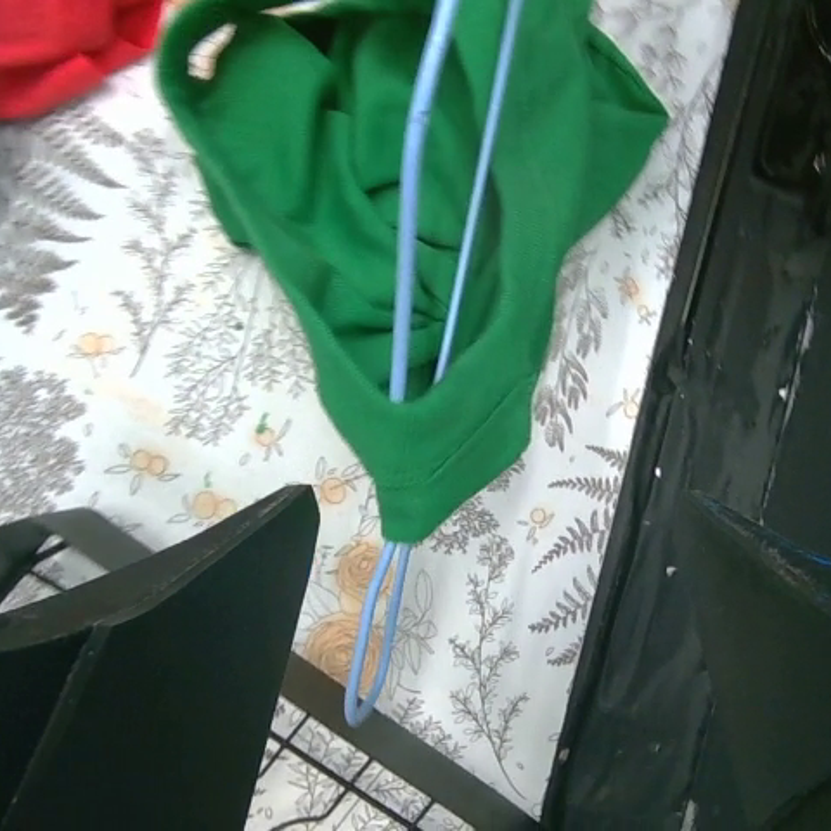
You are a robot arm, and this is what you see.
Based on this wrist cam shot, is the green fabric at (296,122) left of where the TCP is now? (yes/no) yes
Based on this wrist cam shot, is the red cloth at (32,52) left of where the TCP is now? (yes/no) yes
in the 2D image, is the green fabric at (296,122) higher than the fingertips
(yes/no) yes
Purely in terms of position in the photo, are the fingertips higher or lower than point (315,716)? higher
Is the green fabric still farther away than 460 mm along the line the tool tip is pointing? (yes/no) no
